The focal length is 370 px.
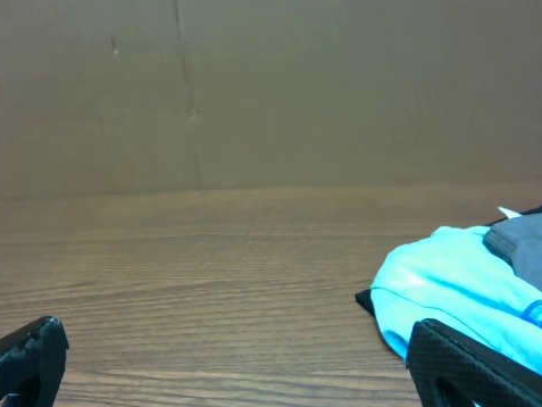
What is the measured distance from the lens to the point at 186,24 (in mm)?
510

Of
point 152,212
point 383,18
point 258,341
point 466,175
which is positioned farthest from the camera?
point 466,175

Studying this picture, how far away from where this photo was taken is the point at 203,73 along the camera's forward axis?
542 millimetres

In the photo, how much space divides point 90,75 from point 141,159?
0.491 ft

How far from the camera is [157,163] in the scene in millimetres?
605

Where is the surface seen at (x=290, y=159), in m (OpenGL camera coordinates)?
(0.030, 0.071, -0.607)

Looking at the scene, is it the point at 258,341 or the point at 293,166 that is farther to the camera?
the point at 293,166

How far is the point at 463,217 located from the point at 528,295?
0.725 feet

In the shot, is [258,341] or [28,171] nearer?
[258,341]

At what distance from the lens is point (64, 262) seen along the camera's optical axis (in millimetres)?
449

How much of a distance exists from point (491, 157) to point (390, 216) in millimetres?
217

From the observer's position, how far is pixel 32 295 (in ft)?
1.287

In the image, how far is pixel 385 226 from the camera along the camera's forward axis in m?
0.508

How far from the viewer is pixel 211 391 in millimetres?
287

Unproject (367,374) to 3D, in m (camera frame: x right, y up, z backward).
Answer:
(0.076, -0.136, -0.302)

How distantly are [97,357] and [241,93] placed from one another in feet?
1.324

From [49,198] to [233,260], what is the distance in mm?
401

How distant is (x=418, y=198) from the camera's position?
578 millimetres

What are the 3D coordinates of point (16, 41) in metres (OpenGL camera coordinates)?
(-0.377, 0.240, -0.508)

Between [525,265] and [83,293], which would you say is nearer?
[525,265]

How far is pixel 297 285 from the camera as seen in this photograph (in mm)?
402

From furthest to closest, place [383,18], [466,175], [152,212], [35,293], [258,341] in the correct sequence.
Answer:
[466,175] > [152,212] > [383,18] > [35,293] > [258,341]

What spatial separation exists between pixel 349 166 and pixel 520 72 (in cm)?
26.6
